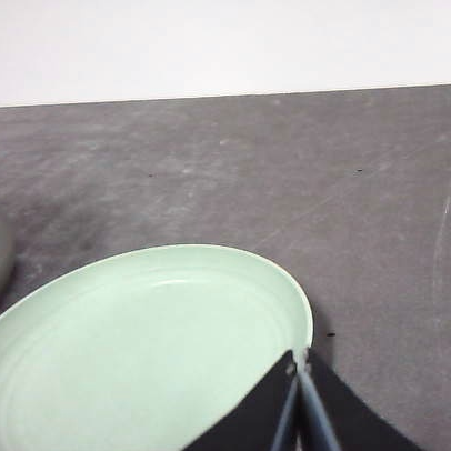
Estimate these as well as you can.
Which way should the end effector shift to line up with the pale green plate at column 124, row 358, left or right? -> The side of the gripper that the pale green plate at column 124, row 358 is on is the left.
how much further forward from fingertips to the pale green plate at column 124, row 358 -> The forward distance from the fingertips along the approach axis to the pale green plate at column 124, row 358 is 147 mm.
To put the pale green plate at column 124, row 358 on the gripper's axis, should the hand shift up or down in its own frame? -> For pointing at the pale green plate at column 124, row 358, the required vertical shift in gripper coordinates is down.
